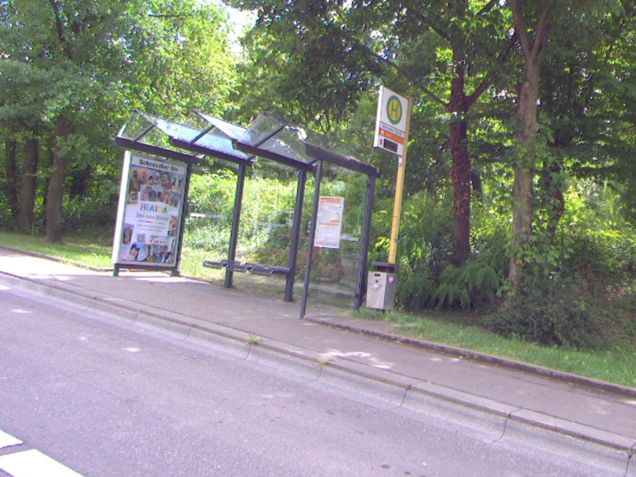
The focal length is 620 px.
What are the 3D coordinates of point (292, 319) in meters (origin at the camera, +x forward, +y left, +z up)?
(8.88, 0.32, -1.10)

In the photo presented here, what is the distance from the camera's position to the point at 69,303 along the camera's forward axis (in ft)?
29.8

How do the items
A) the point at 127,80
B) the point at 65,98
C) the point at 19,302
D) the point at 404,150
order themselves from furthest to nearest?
the point at 127,80 → the point at 65,98 → the point at 404,150 → the point at 19,302

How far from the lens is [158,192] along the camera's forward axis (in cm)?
1245

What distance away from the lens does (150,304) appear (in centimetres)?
880

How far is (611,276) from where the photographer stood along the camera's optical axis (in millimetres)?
12495

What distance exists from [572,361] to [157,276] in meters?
8.34

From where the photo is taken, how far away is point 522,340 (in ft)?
29.3

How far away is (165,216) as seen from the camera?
12593 mm

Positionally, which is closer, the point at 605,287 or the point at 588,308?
the point at 588,308

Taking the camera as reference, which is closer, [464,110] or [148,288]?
[148,288]

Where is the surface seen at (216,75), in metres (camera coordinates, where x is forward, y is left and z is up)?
(22.88, 3.51, 5.61)

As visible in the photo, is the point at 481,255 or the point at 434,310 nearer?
the point at 434,310

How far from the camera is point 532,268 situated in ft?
30.7

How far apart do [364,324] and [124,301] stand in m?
3.26

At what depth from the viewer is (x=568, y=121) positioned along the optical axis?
40.0 feet

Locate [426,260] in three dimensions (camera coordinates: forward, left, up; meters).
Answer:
(12.78, -2.29, -0.45)

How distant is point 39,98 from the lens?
14764mm

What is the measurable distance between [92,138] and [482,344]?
42.3ft

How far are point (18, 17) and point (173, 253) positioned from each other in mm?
8243

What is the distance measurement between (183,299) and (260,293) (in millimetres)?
3314

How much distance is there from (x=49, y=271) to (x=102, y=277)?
0.83 meters

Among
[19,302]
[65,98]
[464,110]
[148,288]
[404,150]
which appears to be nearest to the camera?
[19,302]
